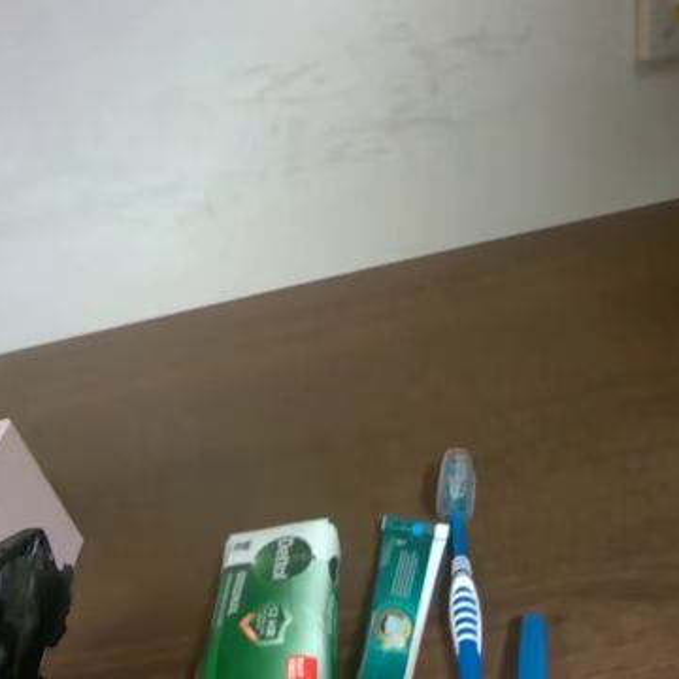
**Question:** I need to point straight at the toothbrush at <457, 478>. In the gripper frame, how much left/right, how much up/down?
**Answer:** Right: 5.4cm, down: 12.4cm.

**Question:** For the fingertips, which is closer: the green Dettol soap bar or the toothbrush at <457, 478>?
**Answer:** The green Dettol soap bar.

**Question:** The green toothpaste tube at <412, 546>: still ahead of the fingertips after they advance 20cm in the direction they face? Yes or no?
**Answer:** No.

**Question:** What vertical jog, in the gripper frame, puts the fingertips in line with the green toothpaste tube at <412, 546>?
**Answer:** Down: 14.3cm.

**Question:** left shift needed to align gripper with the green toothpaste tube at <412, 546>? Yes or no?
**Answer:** No.

